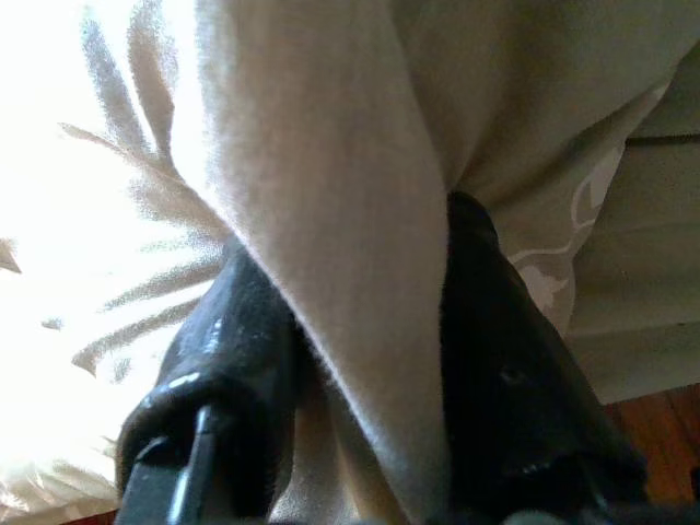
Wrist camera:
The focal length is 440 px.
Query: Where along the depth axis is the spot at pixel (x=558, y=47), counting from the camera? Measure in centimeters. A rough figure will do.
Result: 8 centimeters.
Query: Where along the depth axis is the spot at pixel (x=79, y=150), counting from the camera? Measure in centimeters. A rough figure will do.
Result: 10 centimeters.
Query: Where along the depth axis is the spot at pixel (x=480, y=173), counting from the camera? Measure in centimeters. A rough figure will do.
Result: 9 centimeters.
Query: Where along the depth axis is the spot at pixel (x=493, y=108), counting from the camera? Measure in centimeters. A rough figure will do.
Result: 8 centimeters.
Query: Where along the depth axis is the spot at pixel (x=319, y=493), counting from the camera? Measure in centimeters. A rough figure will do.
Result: 8 centimeters.
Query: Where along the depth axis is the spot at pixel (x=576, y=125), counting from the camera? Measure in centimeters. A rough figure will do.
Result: 9 centimeters.
